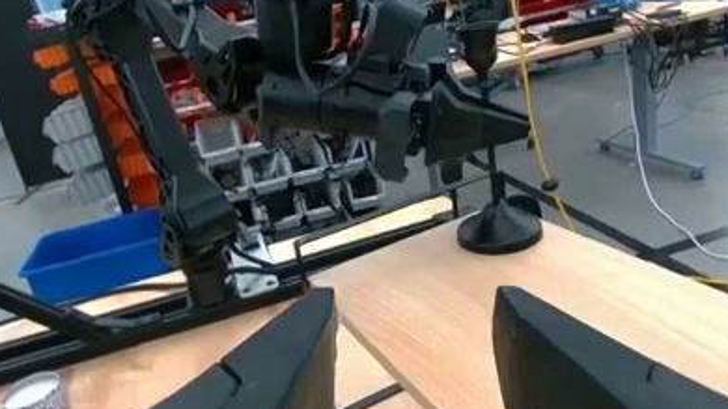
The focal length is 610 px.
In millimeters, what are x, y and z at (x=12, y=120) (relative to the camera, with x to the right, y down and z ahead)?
(-2659, -634, 4475)

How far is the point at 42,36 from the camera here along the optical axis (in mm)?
2580

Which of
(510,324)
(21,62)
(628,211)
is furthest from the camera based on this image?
(21,62)

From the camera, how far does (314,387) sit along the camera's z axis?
0.082m

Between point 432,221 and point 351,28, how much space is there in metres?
0.451

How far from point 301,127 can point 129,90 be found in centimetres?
27.7

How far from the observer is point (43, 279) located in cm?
222.3

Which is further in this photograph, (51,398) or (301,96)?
(51,398)

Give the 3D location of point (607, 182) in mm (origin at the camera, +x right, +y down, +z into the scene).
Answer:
(1235, -113, 3079)

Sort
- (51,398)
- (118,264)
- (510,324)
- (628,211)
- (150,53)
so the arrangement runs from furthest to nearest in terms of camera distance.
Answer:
1. (628,211)
2. (118,264)
3. (150,53)
4. (51,398)
5. (510,324)

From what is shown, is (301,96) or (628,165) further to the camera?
(628,165)

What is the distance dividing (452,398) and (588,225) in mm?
2561

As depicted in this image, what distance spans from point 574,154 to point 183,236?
3178mm

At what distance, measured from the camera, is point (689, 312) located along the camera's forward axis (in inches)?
14.24

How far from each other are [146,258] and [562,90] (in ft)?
11.971

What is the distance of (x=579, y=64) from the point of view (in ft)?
17.535

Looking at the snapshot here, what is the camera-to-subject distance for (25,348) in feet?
2.398

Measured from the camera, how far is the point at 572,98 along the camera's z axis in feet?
14.884

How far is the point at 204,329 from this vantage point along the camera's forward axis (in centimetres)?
73.1

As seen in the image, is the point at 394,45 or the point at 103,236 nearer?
the point at 394,45

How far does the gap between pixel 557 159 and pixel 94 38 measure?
3193 millimetres

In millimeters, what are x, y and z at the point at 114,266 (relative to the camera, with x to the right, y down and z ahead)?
(-948, 235, 2268)

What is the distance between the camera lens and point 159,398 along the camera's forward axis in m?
0.619
